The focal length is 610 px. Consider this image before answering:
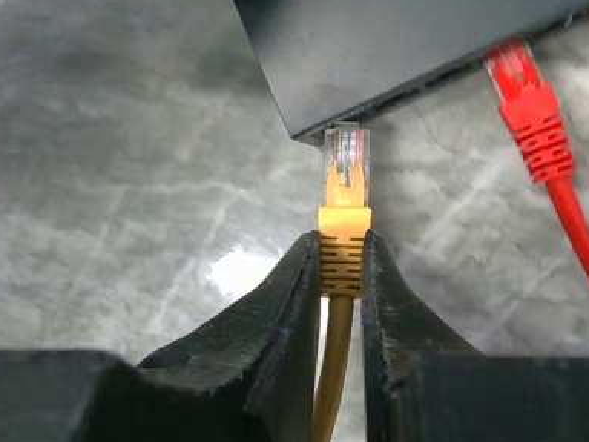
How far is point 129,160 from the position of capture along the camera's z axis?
190 millimetres

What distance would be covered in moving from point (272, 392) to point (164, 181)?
0.12 metres

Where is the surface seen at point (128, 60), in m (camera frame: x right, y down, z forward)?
(-0.051, -0.049, 0.188)

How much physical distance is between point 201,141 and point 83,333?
71 mm

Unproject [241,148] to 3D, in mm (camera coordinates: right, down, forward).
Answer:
(-15, -22, 179)

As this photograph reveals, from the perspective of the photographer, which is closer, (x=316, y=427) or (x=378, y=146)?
(x=316, y=427)

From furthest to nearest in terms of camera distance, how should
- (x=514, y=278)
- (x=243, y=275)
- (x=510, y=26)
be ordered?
1. (x=243, y=275)
2. (x=514, y=278)
3. (x=510, y=26)

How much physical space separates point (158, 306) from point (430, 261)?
83 mm

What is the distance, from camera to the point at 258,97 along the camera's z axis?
17.6 centimetres

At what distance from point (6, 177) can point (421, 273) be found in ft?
0.44

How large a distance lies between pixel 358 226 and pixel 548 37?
0.07 meters

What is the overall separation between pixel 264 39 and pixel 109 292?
0.309ft

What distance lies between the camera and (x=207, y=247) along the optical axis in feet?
0.60

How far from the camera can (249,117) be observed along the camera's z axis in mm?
178

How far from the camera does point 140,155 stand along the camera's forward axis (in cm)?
18.9

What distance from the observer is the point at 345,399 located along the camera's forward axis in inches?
6.86

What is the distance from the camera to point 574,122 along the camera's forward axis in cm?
15.1

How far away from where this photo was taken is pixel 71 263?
198mm

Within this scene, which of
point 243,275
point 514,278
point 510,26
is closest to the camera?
point 510,26

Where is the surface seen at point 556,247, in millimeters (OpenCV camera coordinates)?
(69, 7, 155)

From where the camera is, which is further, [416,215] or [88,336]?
[88,336]

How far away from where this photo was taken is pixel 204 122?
0.596ft
